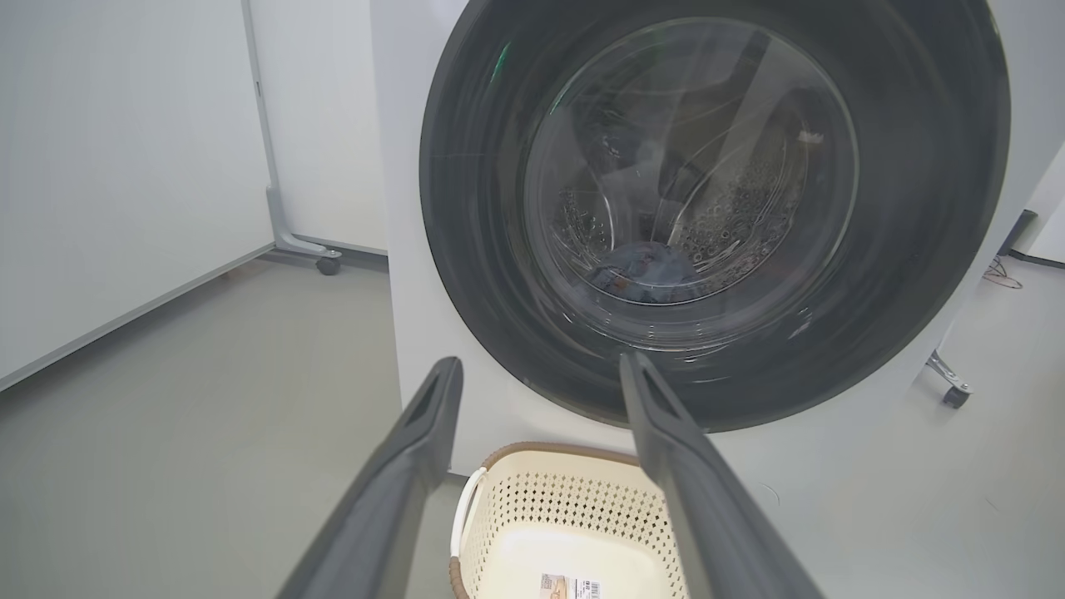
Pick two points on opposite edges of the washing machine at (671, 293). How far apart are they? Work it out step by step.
Physical span ≈ 54.2 cm
Edges: (393, 293), (970, 293)
Span in pixels = 970 - 393 = 577 px
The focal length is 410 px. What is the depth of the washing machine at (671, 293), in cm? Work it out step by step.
Depth = focal length * physical span / span in pixels = 410 * 54.2 / 577 = 38.5 cm
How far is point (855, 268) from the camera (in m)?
0.33
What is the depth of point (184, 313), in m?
0.84
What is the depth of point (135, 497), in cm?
50.0
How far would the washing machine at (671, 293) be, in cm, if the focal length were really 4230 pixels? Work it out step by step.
Depth = focal length * physical span / span in pixels = 4230 * 54.2 / 577 = 397.3 cm
